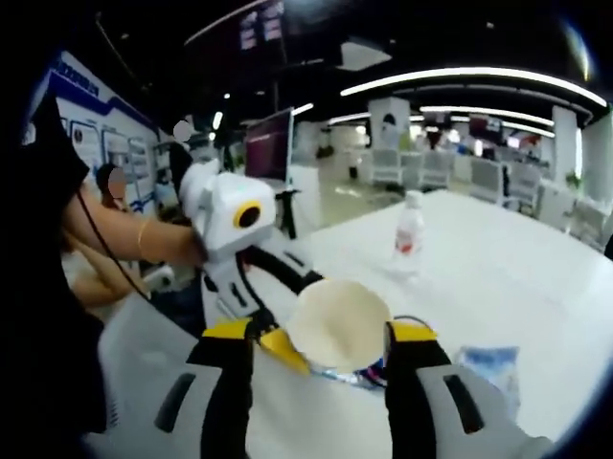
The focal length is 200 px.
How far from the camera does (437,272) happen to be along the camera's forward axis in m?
0.386

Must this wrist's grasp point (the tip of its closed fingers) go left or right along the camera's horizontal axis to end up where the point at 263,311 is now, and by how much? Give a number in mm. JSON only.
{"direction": "left", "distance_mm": 54}

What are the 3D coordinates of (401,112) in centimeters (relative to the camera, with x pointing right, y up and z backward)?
(224.3, 316.3, -428.8)

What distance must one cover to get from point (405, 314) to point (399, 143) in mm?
3263

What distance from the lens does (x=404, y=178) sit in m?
2.808

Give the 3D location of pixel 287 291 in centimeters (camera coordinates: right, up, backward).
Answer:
(-5.7, -11.9, -39.9)

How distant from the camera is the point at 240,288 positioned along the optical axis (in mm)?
163

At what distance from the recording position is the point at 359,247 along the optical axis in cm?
52.8

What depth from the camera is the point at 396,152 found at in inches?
103.13

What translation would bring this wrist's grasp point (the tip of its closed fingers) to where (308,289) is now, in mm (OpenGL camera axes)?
(-16, 16, -9)

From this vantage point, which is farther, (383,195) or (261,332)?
(383,195)

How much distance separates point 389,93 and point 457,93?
74.23 inches

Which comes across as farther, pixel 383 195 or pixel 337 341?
pixel 383 195

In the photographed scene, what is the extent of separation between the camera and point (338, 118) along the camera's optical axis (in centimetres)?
494.7

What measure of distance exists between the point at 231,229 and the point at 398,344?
0.142 m

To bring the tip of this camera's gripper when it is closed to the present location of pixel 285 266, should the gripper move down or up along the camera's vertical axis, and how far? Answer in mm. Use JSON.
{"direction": "up", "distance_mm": 23}

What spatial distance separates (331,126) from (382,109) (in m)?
1.484

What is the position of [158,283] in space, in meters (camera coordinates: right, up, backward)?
(-0.812, -0.262, -0.790)

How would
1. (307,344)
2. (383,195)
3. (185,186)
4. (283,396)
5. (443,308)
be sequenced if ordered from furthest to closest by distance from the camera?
(383,195)
(443,308)
(283,396)
(185,186)
(307,344)

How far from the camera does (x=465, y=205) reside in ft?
2.388

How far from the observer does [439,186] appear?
253.8cm

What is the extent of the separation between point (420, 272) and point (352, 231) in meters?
0.261

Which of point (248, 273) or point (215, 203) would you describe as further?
point (248, 273)

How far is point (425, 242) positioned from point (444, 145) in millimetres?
3275

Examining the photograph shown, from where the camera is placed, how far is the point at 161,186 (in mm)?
2916

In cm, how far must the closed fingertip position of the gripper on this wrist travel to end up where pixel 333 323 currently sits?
0.9

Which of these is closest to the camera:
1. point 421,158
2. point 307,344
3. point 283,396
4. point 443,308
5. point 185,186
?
point 307,344
